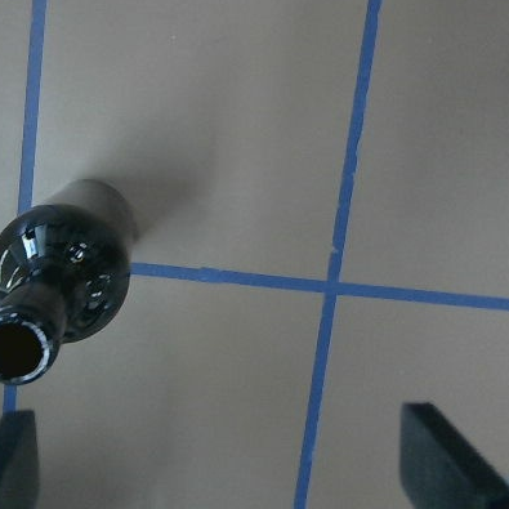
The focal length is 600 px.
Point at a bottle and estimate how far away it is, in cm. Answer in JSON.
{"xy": [59, 258], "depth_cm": 28.3}
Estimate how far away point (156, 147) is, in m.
0.45
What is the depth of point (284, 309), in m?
0.46
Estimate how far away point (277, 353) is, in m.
0.47
